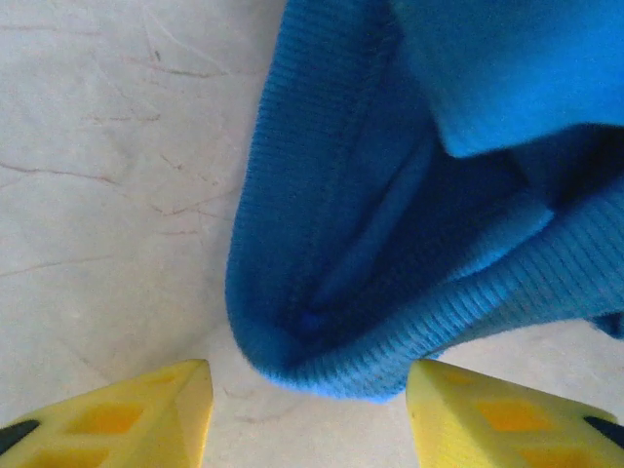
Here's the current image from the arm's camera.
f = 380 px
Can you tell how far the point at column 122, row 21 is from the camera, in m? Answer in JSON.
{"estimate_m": 0.069}
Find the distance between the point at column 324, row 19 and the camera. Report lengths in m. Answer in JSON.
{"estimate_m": 0.075}
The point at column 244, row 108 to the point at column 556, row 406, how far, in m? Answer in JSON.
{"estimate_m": 0.081}
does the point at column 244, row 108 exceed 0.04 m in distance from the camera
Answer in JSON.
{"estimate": true}
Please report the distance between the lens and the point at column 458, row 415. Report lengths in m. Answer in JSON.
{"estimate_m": 0.064}
